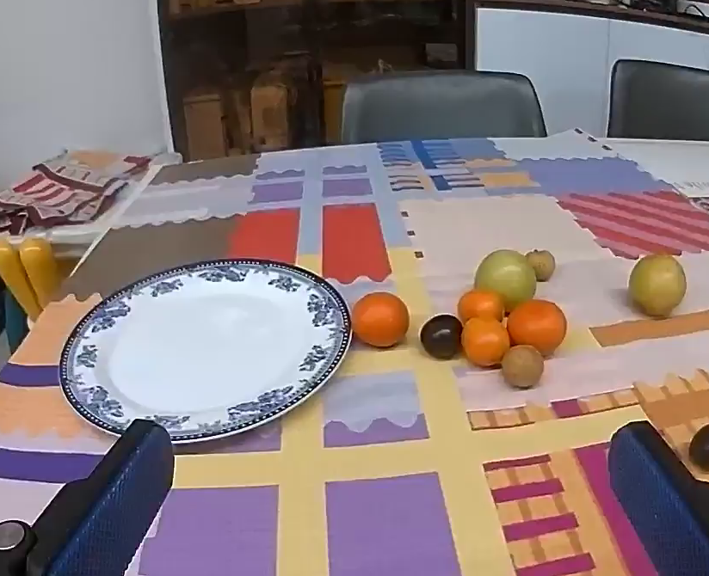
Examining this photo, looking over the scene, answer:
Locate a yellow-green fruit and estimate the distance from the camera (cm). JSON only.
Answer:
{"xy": [657, 284], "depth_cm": 35.9}

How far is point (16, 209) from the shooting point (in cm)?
126.5

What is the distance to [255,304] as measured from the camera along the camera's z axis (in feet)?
1.37

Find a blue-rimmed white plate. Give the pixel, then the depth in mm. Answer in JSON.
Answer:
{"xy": [208, 349], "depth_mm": 372}

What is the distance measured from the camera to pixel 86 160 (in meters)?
1.57

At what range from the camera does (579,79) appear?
1.27 meters

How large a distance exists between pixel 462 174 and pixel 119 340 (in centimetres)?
48.3

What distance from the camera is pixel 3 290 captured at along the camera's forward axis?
5.715ft

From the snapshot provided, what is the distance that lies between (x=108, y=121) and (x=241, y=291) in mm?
1531

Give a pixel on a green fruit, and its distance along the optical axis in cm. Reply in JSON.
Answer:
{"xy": [505, 276], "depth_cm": 38.0}

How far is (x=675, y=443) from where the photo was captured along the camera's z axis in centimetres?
26.4

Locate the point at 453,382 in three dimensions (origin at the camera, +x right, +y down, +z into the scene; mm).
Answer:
(63, 61, 333)

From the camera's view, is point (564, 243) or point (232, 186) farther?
point (232, 186)

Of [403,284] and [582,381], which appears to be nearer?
[582,381]

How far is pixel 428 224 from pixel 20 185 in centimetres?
144.5

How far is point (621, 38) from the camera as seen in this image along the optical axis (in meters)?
1.21

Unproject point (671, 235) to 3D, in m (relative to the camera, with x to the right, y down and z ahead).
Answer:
(0.343, -0.055, 0.500)

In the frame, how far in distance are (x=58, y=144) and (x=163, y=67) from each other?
0.67 meters

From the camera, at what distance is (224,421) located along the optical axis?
0.29 m

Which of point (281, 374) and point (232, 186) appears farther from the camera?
point (232, 186)
